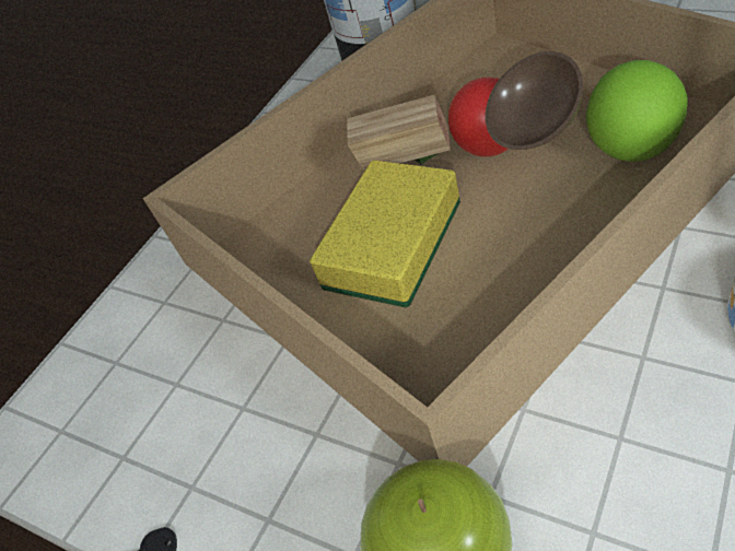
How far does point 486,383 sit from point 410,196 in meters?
0.192

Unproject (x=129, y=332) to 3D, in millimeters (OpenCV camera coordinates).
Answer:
(-183, 45, 544)

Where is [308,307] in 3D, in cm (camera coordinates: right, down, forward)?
(-4.3, 2.4, 51.5)

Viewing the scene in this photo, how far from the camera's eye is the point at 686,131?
0.545 m

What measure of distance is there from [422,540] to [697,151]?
0.987 feet

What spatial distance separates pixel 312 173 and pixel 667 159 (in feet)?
0.987

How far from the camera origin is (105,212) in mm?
1897

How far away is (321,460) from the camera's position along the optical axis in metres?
0.433

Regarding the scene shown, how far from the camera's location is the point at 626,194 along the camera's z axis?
0.516 metres

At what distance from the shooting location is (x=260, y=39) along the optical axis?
234.4cm

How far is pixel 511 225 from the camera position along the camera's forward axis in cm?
52.2

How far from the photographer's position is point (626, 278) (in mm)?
448

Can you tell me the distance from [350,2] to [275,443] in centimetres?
41.5

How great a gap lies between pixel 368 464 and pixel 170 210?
235mm

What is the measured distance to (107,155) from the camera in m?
2.079

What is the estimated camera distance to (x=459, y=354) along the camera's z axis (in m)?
0.456

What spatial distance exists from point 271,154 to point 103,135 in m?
1.771

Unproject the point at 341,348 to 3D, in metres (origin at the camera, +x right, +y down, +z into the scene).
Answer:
(-0.014, 0.041, 0.392)
